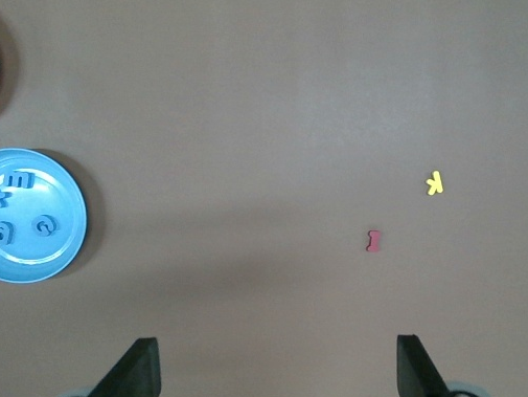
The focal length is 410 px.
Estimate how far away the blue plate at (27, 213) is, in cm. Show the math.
Physical span ≈ 19.5 cm
Edges: (27, 150), (27, 282)
Span in the image = 282 - 150 = 132 px
Depth = focal length * physical span / span in the image = 410 * 19.5 / 132 = 60.6 cm
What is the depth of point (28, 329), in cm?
62.4
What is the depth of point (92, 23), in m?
0.585
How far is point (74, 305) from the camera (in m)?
0.622
